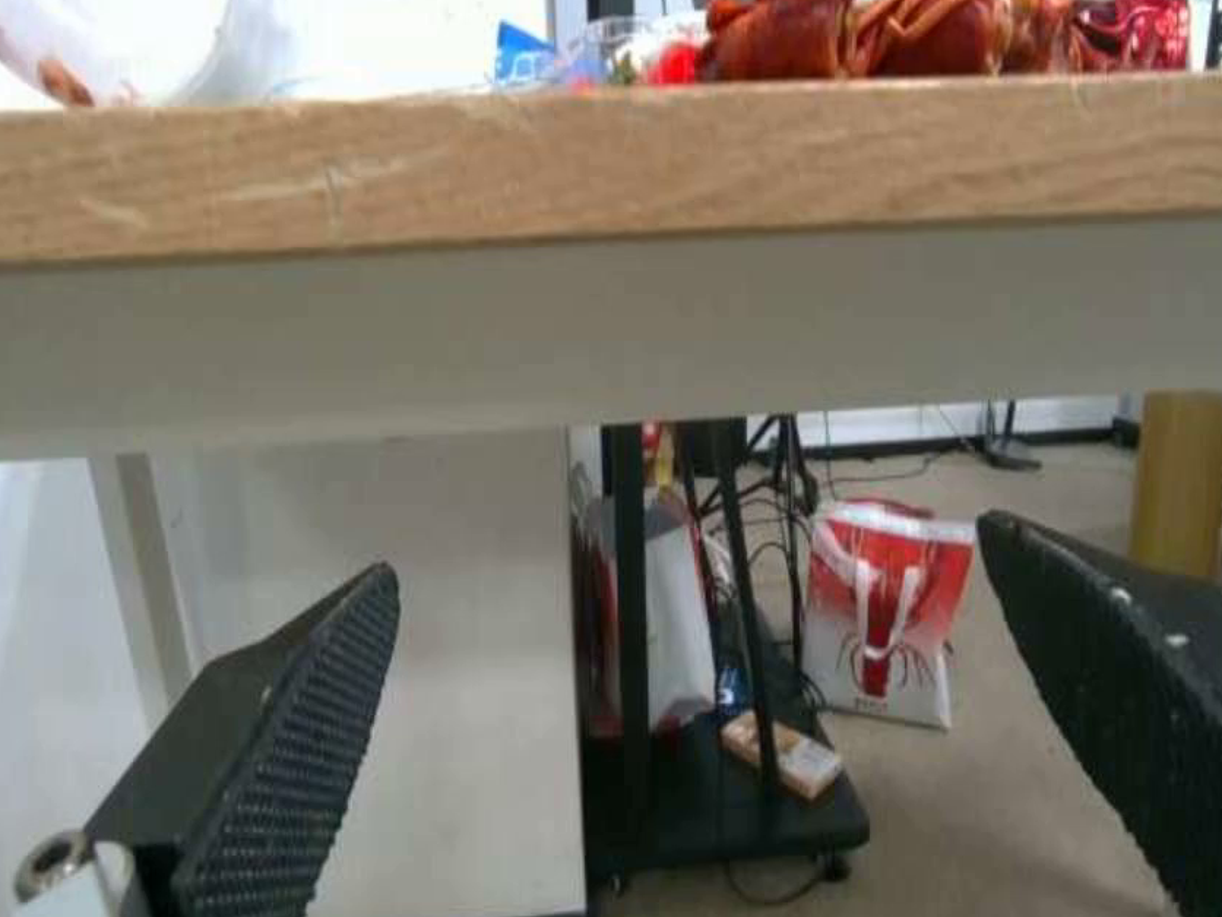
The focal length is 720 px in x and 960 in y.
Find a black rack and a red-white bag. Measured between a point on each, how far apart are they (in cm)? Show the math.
Black rack: at (670, 802), depth ≈ 109.4 cm
Red-white bag: at (889, 568), depth ≈ 133.6 cm
Difference in the image plane ≈ 49.3 cm
Depth difference = 133.6 - 109.4 = 24.2 cm
Distance = √(difference in the image plane² + depth difference²) = √(49.3² + 24.2²) = 54.9 cm
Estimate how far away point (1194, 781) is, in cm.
7.6
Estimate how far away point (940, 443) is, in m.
3.090
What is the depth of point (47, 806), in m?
0.869
